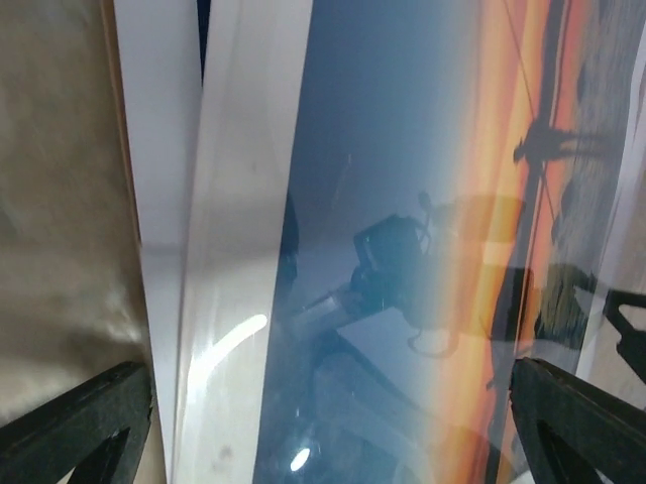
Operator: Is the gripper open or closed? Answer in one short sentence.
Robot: The gripper is open.
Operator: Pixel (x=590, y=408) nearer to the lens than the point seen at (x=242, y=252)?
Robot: Yes
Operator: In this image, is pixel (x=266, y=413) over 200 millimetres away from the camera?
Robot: No
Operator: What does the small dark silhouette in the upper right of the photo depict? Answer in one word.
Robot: Person
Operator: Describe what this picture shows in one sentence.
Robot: A close-up of a glossy, pale-edged picture of a sunset scene turned on its side, with reflections on its surface and two black gripper fingers at the bottom.
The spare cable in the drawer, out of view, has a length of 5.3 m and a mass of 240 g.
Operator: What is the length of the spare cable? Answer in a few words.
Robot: 5.3 m long
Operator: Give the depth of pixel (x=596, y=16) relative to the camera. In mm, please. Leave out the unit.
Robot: 192
